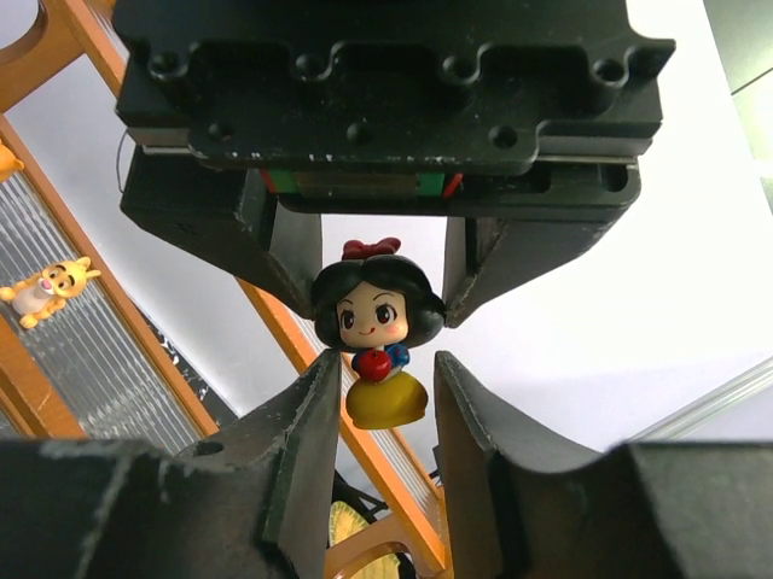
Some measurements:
how far left or right do the fingers have to go to be in line with the small black-haired figurine at pixel <375, 326>
In mm, please. Tell me briefly.

Just about 3 mm left.

